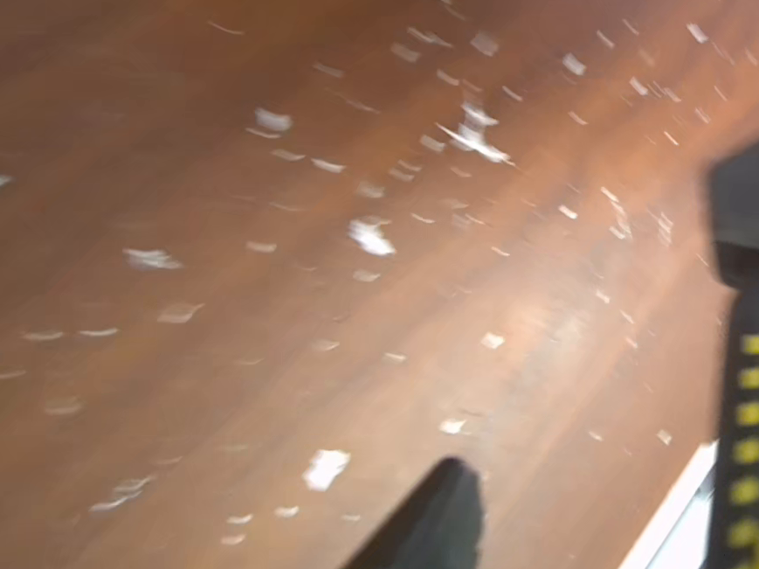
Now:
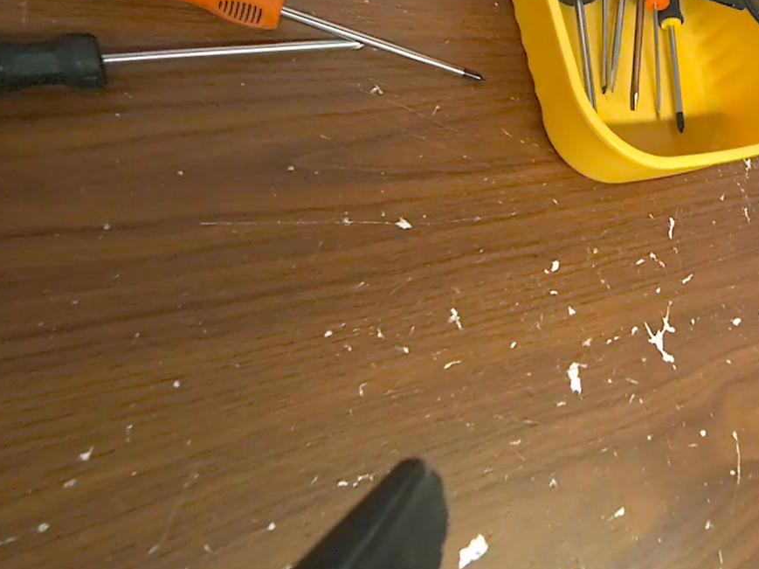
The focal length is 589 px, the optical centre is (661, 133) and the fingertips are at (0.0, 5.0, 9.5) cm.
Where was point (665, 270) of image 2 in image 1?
[452, 48]
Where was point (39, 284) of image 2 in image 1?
out of view
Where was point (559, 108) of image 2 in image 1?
out of view
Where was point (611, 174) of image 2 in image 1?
out of view
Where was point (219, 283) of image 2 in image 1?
out of view
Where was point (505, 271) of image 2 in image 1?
[202, 166]
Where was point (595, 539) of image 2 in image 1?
[474, 381]
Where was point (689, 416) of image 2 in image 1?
[547, 206]
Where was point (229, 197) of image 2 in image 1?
out of view
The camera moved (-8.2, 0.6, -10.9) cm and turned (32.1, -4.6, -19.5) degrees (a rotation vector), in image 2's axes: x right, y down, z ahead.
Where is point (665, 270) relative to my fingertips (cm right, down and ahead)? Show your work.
Match in image 1: (452, 48)
Lens distortion: small
Corrected for the turn = (452, 48) rotated by (-32.1, 4.6, 19.5) degrees = (479, 323)
Parallax in x = 479 - 665 = -186 px
Pixels from centre = 479 - 661 = -182 px
Depth = (focal length * move right - pixels from centre * move ahead) / parallax = (589 * (-8.2) - (-182) * (-10.9)) / (-186) = (-4829.8 - 1983.8) / (-186) = -6813.6 / (-186) = 36.6 cm
Right of the camera ≈ 0.3 cm
Down from the camera ≈ 7.9 cm
Offset = (right, down, depth) - fingertips = (0.3, 7.9, 36.6) - (0.0, 5.0, 9.5) = (0.3, 2.9, 27.1) cm
If I closed now, would that point be between the fingertips? no
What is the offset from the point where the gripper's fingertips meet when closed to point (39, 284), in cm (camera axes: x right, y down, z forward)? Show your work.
Match in image 1: out of view, so can't triangulate
Depth ≈ 21.3 cm
Right of the camera ≈ -22.6 cm
Down from the camera ≈ 5.0 cm
Offset = (right, down, depth) - fingertips = (-22.6, 5.0, 21.3) - (0.0, 5.0, 9.5) = (-22.6, 0.0, 11.8) cm
If I closed now, would that point be between the fingertips? no
